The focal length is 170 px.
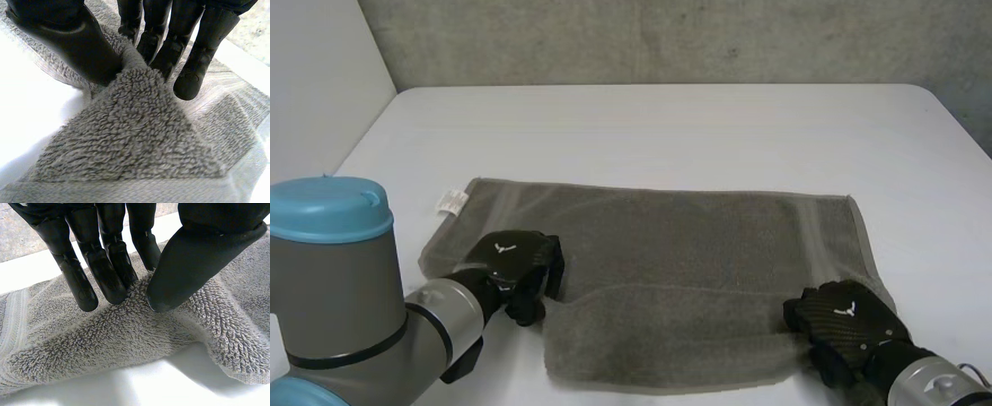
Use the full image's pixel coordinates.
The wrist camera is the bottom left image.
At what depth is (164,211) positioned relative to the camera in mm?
840

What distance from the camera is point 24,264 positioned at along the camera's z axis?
517mm

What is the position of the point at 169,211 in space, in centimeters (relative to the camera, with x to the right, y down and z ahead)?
(17.5, -49.2, 85.5)

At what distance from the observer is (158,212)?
0.82 metres

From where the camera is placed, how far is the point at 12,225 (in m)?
0.54

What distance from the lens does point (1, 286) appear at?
412 millimetres

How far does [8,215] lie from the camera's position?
1.723 feet

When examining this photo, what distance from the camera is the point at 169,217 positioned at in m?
0.80

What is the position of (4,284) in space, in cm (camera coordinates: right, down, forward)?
(-33.2, -5.5, 41.7)

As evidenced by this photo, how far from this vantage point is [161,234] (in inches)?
22.21
